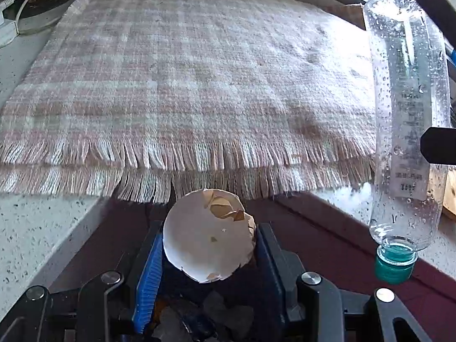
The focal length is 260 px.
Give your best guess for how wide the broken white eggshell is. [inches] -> 1.6 inches.
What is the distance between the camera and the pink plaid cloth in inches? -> 10.2 inches.
